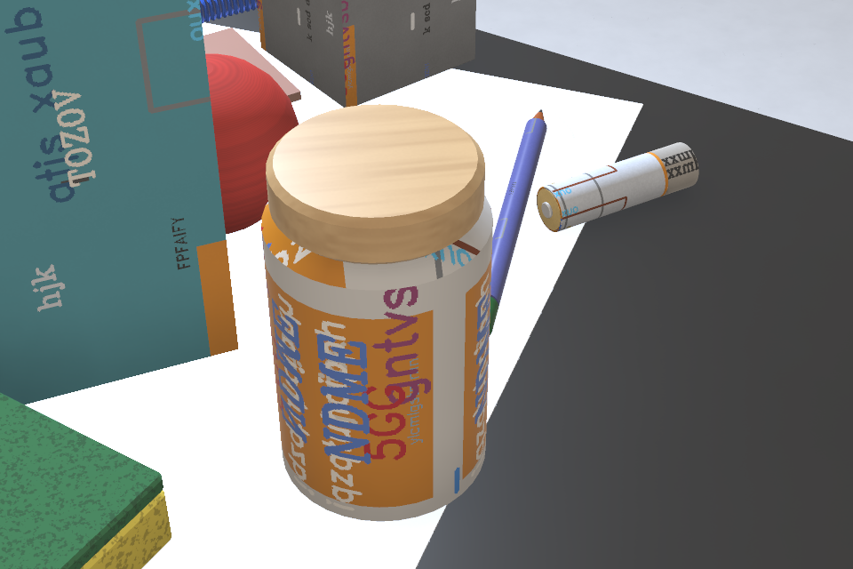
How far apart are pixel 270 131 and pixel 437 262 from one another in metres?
0.161

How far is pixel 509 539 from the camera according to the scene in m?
0.428

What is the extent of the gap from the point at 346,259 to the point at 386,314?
19mm

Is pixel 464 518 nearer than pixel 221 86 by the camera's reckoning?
Yes

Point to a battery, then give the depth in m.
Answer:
(617,187), 0.546 m

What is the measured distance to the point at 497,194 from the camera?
0.569 m

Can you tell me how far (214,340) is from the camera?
488 millimetres

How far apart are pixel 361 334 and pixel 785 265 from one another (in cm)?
21.7

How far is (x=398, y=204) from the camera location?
1.198ft

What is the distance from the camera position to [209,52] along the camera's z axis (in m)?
0.652

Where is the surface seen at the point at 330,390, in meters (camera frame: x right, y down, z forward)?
(-0.027, 0.030, 0.396)

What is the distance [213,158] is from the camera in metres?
0.445

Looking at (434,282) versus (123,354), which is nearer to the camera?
(434,282)

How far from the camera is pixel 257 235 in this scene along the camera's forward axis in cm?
54.8

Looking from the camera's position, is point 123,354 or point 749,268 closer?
point 123,354

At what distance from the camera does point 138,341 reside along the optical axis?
0.475 metres

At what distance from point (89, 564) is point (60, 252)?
103 mm

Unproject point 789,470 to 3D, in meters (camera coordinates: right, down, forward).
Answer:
(0.115, 0.059, 0.450)
